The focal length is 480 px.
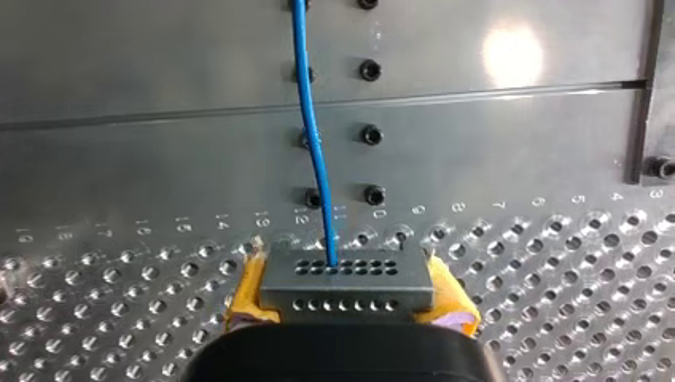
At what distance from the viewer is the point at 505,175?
23.9 centimetres

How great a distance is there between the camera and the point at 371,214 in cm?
24.4

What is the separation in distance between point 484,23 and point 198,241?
0.173 meters

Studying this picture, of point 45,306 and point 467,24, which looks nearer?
point 467,24

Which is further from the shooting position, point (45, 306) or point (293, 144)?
point (45, 306)

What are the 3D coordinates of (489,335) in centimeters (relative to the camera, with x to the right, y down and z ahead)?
(8.4, 7.3, 26.8)

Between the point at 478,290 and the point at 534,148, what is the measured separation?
0.080 meters

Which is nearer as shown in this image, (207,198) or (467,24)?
(467,24)

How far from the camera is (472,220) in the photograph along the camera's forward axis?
0.246m

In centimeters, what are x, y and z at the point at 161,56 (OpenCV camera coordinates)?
(-8.0, -6.7, 21.8)

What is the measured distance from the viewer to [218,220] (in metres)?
0.243

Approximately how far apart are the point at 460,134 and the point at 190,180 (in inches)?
5.28

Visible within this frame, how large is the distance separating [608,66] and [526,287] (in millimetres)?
117

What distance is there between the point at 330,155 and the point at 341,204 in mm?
26

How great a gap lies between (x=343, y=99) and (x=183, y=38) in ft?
0.250

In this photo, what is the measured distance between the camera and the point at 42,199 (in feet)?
0.779

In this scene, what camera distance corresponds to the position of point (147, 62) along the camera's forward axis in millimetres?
219

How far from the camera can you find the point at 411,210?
244mm

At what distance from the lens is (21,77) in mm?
219

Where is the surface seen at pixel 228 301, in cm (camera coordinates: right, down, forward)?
(-6.0, 5.2, 25.9)

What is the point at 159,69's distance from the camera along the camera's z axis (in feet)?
0.720
